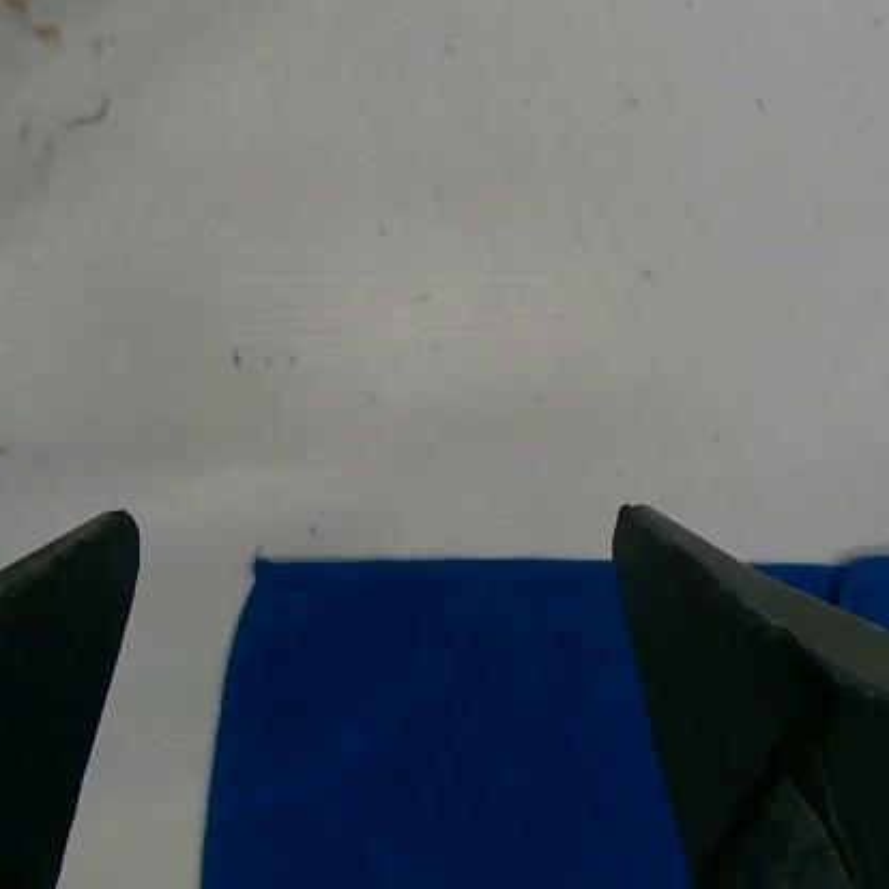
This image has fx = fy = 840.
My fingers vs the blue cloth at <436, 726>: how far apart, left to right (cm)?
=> 1.3 cm to the right
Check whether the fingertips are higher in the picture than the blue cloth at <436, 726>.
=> yes
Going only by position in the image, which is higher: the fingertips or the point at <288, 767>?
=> the fingertips
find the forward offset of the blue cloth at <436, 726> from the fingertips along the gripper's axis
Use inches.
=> 1.0 in
